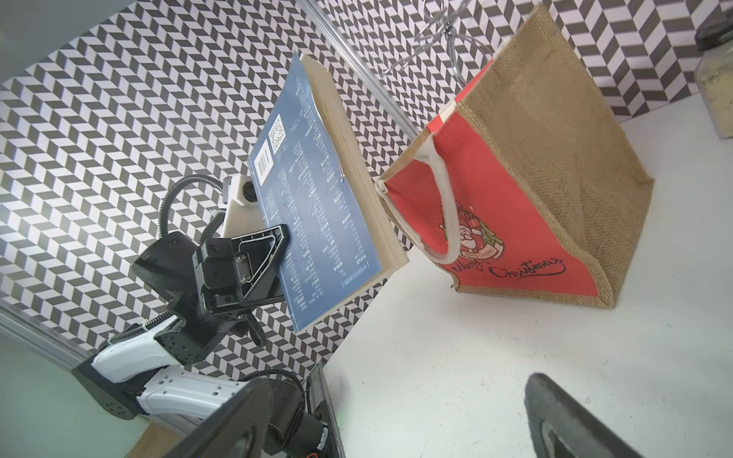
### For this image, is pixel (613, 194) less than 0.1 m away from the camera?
No.

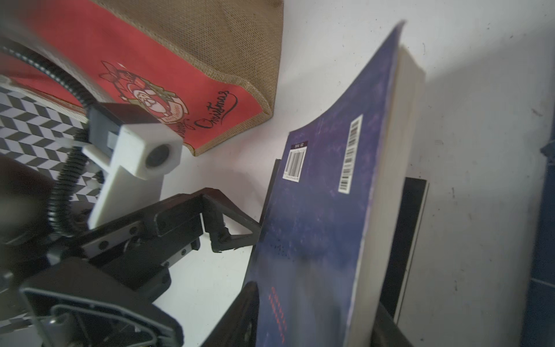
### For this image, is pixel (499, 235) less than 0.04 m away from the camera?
No.

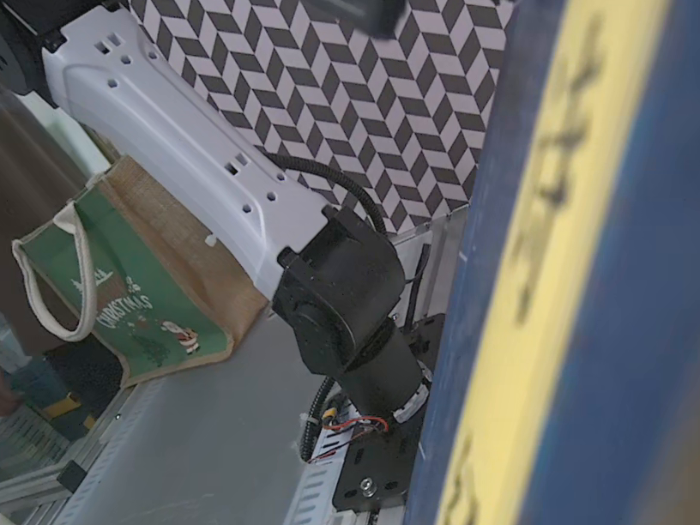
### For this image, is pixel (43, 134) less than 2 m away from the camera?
Yes.

